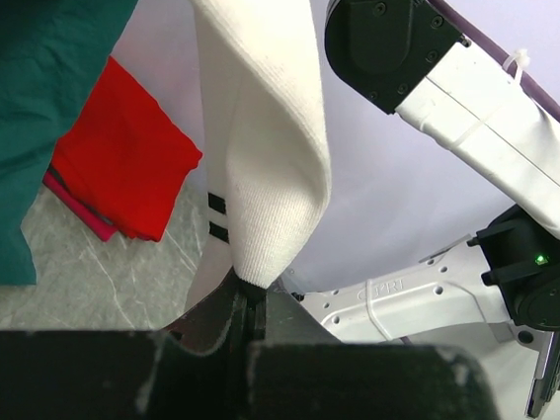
The camera depth at point (175, 214) is 0.573 meters.
Looking at point (315, 299) and point (410, 303), the camera sits closer to point (410, 303).
The picture puts point (280, 112) at a depth of 0.095 meters.
In this image, the depth of point (2, 327) is roughly 0.327 meters.
